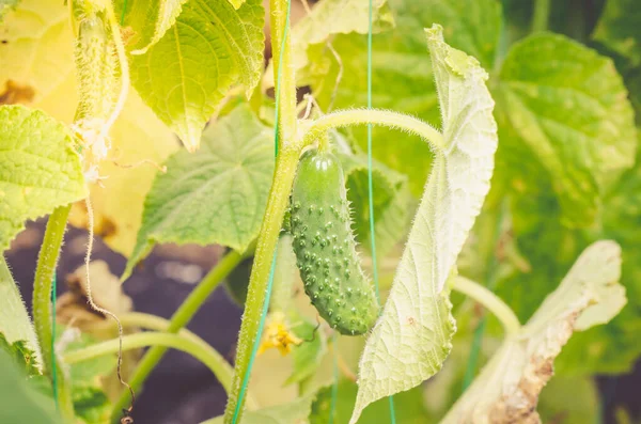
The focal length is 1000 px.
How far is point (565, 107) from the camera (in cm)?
73.7
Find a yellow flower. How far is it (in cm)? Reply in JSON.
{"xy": [278, 335], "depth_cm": 52.6}
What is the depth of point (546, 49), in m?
0.74
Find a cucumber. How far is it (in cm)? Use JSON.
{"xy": [330, 247], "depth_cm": 46.2}
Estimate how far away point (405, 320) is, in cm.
45.9
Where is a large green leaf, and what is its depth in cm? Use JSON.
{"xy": [434, 233], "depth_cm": 45.7}
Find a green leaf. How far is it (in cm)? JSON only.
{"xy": [564, 123], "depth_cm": 74.2}
